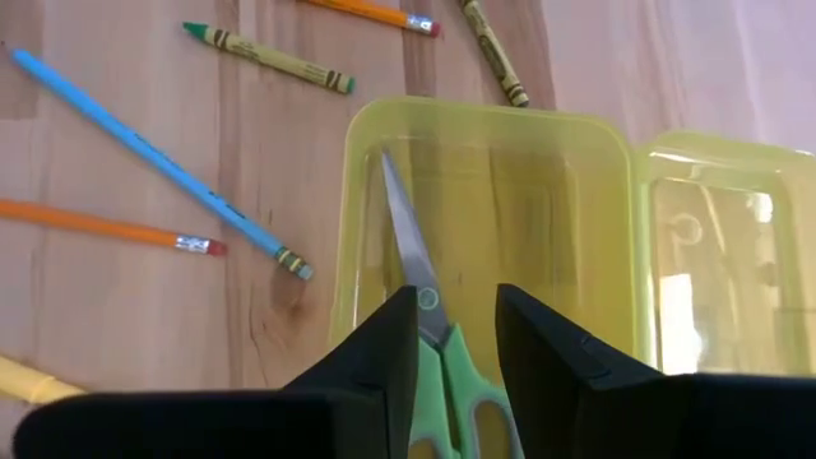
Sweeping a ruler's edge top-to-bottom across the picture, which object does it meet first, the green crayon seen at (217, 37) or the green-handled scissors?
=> the green crayon
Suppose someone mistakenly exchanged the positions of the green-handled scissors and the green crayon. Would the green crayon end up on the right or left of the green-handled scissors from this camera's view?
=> right
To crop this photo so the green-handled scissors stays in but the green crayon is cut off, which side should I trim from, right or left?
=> left
